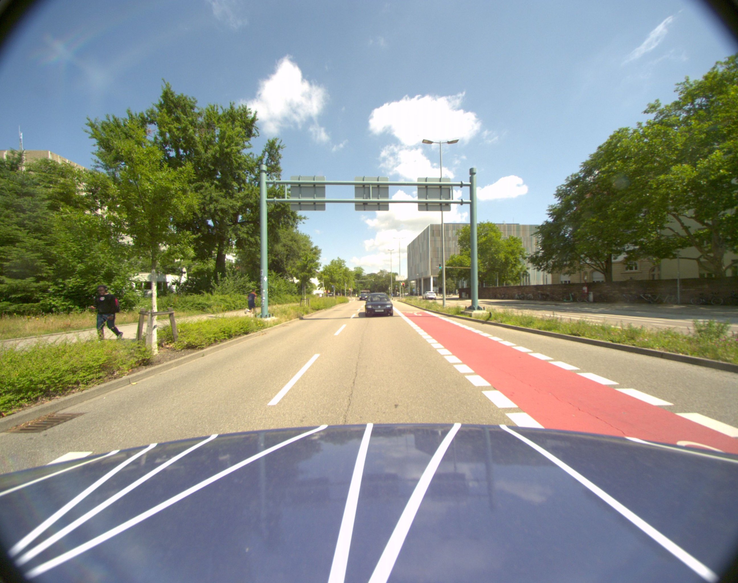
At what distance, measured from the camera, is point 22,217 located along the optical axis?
12129 mm

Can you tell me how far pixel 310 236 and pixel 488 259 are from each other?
36.8 metres

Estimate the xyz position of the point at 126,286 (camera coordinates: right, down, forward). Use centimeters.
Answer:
(-1320, -42, 1403)

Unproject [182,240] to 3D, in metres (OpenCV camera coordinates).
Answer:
(-4.95, -1.42, 6.85)

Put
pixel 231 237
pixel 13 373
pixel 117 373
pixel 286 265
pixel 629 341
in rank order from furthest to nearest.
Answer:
1. pixel 286 265
2. pixel 231 237
3. pixel 629 341
4. pixel 117 373
5. pixel 13 373

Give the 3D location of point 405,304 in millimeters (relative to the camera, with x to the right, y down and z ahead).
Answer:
(3939, 1158, 29203)

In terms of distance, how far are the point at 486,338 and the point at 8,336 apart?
1549 cm

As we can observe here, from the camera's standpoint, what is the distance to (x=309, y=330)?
1170cm

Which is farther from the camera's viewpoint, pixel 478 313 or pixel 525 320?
pixel 478 313

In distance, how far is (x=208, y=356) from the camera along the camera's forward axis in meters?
6.97

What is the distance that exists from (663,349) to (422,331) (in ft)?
20.6

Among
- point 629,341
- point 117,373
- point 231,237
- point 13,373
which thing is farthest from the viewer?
point 231,237

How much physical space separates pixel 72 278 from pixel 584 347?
20.8 m

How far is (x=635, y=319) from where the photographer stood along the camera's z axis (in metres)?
14.7

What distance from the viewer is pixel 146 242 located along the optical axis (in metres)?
6.20

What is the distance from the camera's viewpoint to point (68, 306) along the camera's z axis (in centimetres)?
1217

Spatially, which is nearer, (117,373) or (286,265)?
(117,373)

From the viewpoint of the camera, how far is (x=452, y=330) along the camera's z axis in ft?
33.8

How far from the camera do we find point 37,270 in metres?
12.1

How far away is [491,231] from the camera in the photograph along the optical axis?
5152cm

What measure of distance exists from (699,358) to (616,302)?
29.4 m

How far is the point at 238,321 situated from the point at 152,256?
4094 millimetres

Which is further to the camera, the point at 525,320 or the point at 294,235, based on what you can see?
the point at 294,235
